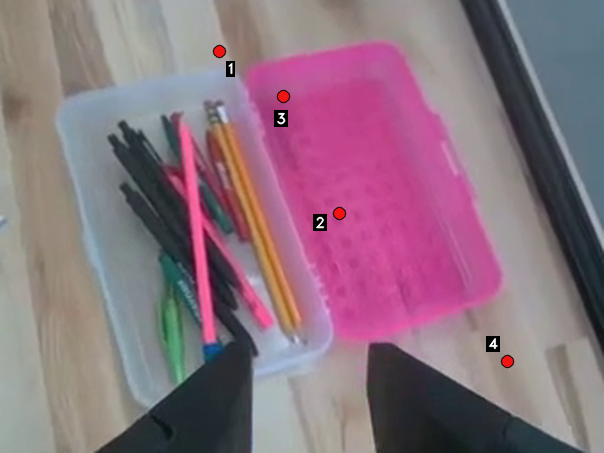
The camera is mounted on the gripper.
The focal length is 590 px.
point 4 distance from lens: 43.9 cm
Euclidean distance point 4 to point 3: 26.2 cm
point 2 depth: 44.4 cm
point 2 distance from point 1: 16.3 cm
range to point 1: 47.3 cm
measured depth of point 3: 46.8 cm
